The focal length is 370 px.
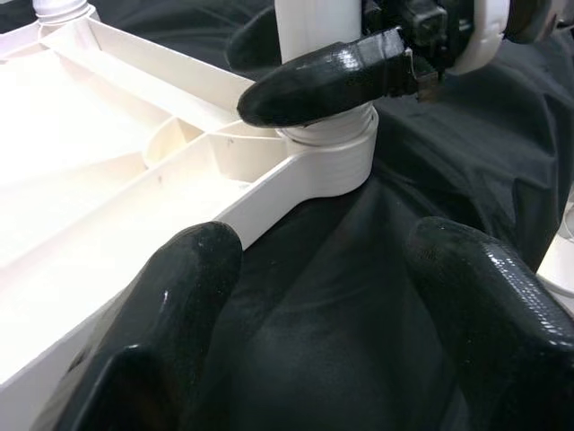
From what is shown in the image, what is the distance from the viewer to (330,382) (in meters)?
0.134

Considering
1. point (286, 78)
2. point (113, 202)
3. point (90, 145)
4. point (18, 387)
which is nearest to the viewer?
point (18, 387)

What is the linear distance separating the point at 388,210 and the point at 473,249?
113 millimetres

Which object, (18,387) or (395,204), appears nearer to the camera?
(18,387)

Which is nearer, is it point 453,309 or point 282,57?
point 453,309

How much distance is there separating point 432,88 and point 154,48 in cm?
19.5

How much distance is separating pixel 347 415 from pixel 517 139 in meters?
0.187

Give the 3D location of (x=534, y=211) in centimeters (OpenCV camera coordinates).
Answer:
(13.3, -0.1, 19.9)

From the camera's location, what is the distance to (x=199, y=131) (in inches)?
7.58

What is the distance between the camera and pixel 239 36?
18.2 cm

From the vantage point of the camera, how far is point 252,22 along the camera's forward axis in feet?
0.577

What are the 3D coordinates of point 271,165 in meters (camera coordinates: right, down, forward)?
(-0.010, -0.024, 0.182)

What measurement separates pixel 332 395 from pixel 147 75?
24.7 cm

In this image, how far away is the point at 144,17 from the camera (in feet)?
1.207

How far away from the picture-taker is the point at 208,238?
85 mm

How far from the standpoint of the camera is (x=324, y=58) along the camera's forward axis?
0.424 feet

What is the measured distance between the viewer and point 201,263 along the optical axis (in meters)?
0.074

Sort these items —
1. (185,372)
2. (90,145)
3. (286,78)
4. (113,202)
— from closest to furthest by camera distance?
1. (185,372)
2. (286,78)
3. (113,202)
4. (90,145)

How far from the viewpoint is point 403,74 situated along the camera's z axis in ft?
0.439

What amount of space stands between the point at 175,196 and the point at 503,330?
0.498 ft

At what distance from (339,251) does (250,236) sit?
43 millimetres

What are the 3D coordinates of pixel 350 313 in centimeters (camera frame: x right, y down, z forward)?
(2.4, 4.2, 15.1)

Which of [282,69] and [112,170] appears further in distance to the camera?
[112,170]
